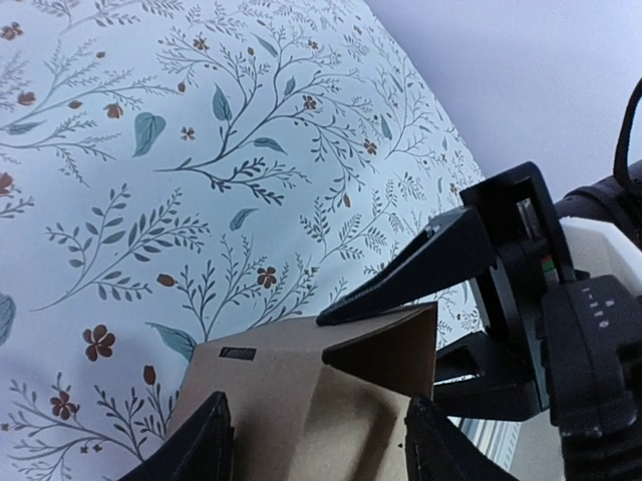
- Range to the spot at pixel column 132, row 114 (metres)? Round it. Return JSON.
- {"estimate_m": 0.18}
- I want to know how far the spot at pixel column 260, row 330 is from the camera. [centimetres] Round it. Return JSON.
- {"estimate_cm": 17}
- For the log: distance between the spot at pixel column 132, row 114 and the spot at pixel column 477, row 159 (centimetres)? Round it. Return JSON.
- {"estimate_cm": 57}
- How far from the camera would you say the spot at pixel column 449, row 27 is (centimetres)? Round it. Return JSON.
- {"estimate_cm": 47}
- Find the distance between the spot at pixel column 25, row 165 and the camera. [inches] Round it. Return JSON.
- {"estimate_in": 5}
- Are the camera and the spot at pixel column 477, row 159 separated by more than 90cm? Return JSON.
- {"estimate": false}
